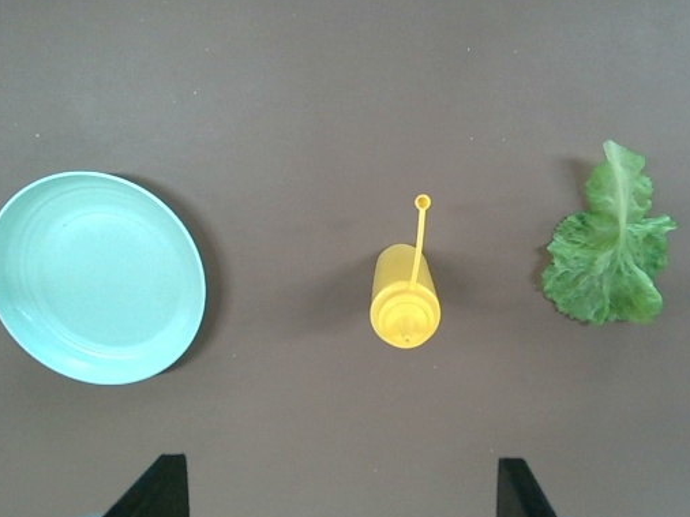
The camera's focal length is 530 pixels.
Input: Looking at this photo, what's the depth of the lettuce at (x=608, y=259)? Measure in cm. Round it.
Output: about 45 cm
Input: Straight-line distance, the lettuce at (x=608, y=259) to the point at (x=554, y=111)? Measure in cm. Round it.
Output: about 14 cm
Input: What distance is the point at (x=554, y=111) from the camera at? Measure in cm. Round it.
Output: about 45 cm
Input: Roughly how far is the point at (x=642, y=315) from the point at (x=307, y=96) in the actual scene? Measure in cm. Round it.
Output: about 36 cm
